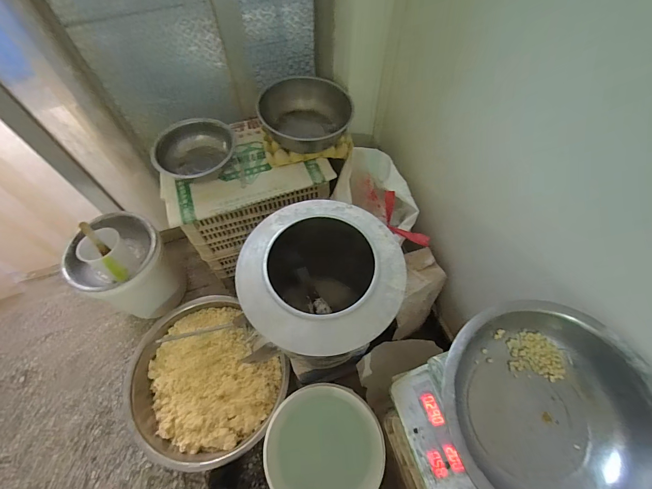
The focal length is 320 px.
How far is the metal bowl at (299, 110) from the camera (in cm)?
101.5
